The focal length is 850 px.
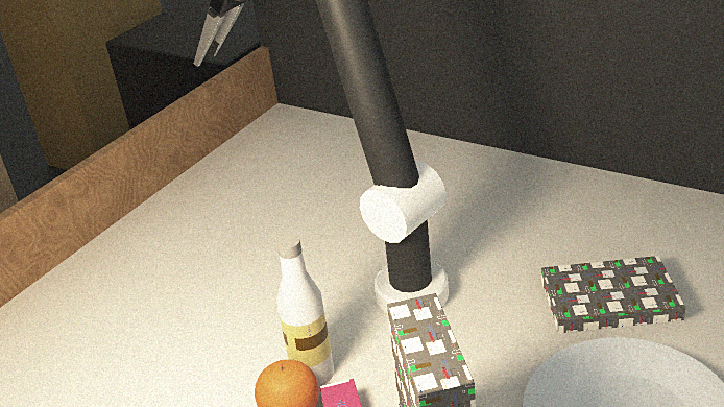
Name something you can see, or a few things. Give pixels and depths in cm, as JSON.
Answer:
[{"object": "box", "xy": [430, 374], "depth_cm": 90.4}, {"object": "bottle", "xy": [303, 312], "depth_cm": 111.6}]

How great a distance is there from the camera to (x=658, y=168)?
1502 mm

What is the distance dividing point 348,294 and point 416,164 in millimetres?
253

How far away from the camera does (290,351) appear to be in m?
1.164

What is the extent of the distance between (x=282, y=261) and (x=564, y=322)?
0.420 m

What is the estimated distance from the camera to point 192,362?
126.1 cm

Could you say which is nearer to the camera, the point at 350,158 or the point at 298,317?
the point at 298,317

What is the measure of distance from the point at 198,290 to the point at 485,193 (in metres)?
0.532

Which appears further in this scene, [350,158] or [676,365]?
[350,158]

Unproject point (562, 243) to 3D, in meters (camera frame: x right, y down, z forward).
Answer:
(0.330, 0.066, 1.397)

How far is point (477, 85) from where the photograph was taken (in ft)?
5.300

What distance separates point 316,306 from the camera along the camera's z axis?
1125 millimetres

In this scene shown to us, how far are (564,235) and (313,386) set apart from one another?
1.741 feet

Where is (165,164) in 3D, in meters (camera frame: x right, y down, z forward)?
(-0.380, -0.076, 1.668)

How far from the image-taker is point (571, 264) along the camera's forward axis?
135.0 centimetres

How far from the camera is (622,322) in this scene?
1217 mm

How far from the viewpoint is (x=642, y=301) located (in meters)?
1.224
